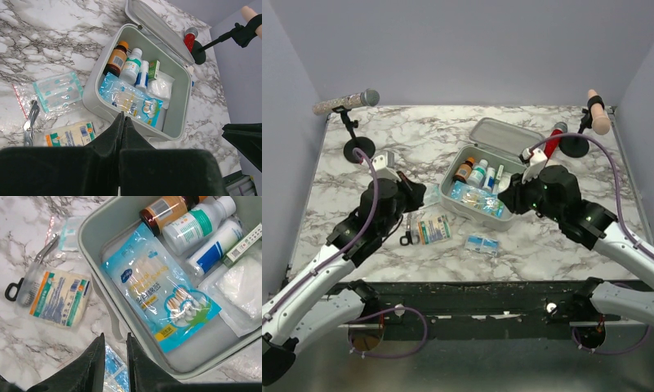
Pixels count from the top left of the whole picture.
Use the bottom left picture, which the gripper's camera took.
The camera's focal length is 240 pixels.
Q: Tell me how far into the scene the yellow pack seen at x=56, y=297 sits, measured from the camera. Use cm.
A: 40.8 cm
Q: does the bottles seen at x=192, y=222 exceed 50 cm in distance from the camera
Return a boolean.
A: False
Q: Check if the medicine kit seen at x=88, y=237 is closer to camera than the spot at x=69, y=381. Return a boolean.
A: False
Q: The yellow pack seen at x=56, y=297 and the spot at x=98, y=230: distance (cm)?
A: 13.4 cm
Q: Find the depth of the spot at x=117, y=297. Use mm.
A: 305 mm
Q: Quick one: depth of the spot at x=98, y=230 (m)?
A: 0.363 m
